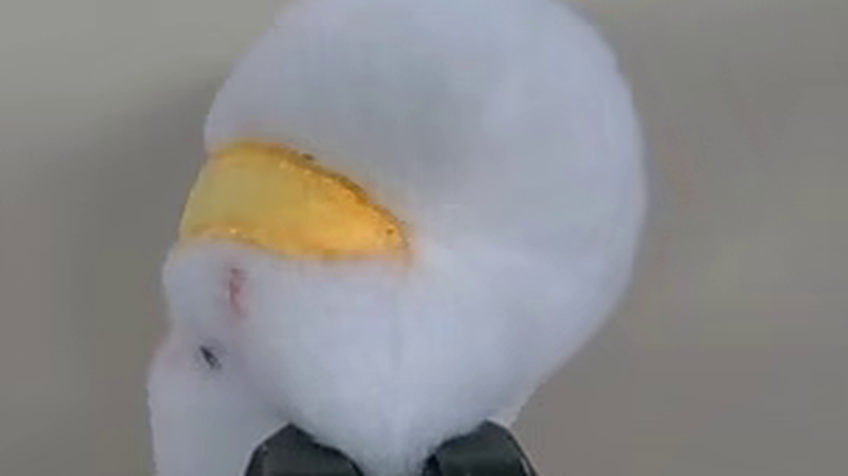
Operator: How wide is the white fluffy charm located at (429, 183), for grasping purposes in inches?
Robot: around 1.7 inches
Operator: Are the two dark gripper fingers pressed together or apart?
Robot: The two gripper fingers are apart.
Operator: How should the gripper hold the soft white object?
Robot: Gently, without squeezing hard.
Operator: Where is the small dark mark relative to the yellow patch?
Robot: The small dark mark is below the yellow patch.
